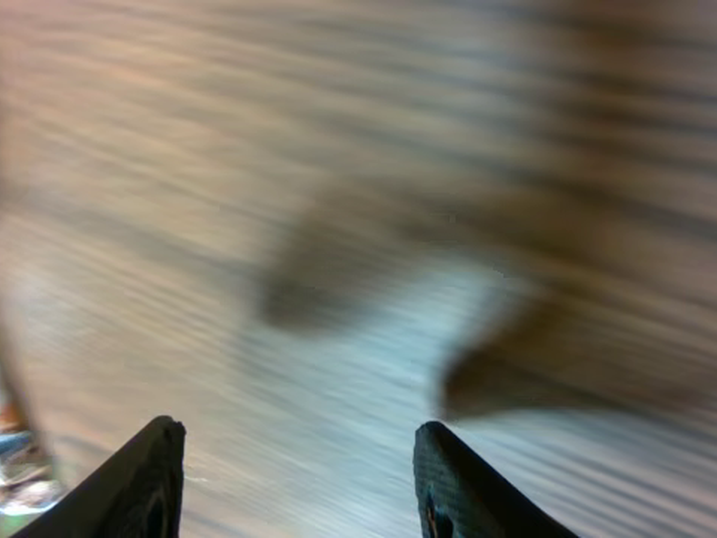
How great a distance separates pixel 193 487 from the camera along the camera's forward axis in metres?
0.156

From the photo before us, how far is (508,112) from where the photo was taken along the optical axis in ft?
0.239

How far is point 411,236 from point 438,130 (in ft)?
0.063

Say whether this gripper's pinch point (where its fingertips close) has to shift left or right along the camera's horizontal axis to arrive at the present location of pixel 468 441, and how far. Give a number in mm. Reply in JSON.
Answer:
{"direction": "right", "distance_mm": 32}

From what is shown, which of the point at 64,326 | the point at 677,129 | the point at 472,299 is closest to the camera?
the point at 677,129

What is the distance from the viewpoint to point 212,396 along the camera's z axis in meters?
0.129

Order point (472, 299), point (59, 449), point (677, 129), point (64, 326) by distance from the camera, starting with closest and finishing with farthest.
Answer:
point (677, 129), point (472, 299), point (64, 326), point (59, 449)

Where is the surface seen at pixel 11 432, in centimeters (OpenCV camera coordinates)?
(-12.9, 6.1, 16.7)

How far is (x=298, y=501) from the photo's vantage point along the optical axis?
0.137m

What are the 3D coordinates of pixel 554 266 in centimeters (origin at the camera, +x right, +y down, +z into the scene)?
(3.1, 0.0, 8.2)

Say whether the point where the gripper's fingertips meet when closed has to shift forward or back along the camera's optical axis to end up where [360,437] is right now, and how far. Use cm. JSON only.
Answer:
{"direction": "forward", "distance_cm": 2.2}

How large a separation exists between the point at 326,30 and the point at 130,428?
137 millimetres

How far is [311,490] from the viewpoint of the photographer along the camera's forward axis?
0.133 metres

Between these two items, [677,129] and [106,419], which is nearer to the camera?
[677,129]

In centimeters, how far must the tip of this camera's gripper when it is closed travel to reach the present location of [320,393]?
2.0

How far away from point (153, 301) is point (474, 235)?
0.265ft

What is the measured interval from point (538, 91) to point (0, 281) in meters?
0.155

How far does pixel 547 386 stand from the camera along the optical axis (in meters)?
0.093

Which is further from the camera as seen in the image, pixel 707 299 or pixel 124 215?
pixel 124 215

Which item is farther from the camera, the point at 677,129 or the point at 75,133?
the point at 75,133

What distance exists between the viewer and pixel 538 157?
7.4 centimetres

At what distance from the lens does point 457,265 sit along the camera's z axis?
8.7 cm

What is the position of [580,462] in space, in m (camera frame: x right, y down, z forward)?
(0.043, 0.038, 0.098)

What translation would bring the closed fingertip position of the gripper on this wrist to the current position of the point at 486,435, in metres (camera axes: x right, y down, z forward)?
(0.036, 0.000, 0.008)

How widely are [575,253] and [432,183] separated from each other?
0.025 meters

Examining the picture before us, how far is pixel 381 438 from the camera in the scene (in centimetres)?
11.4
